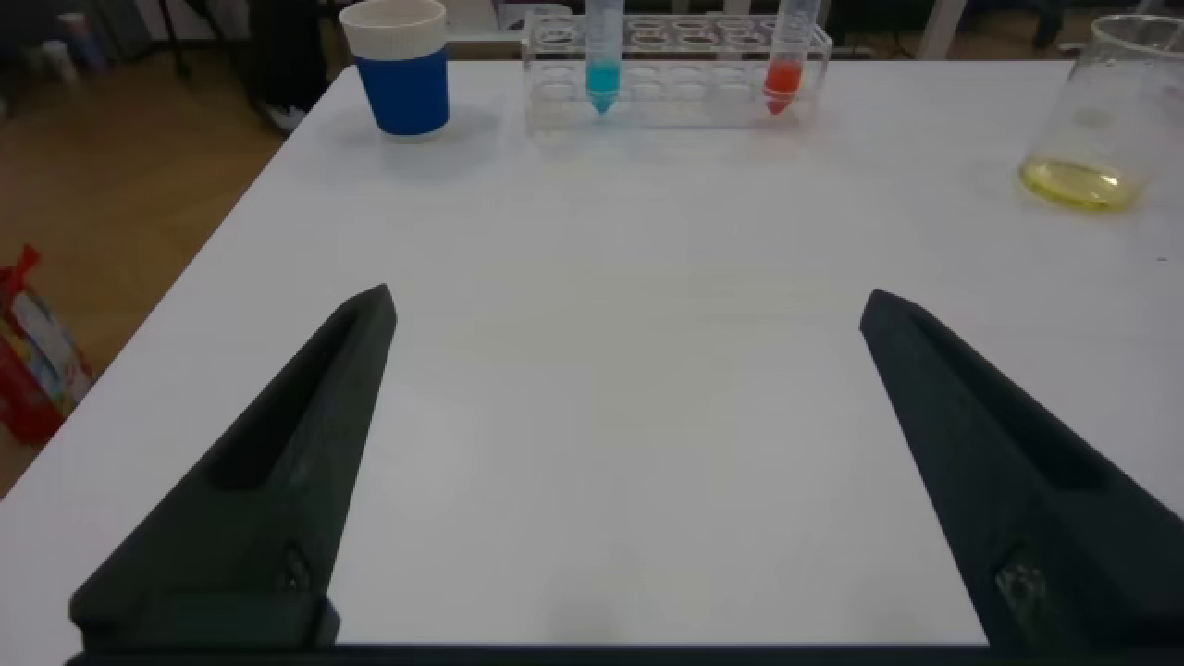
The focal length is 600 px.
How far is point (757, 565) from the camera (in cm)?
23.0
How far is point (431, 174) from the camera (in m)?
0.445
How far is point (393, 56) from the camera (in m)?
0.428
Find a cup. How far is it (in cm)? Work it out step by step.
Location: (396, 28)
Opposite edges: (359, 71), (446, 68)
Size in pixels = sqrt((446 - 359)**2 + (71 - 68)**2) = 87 px
Real size ~ 6.4 cm
Depth = focal length * real size / size in pixels = 600 * 6.4 / 87 = 44.1 cm
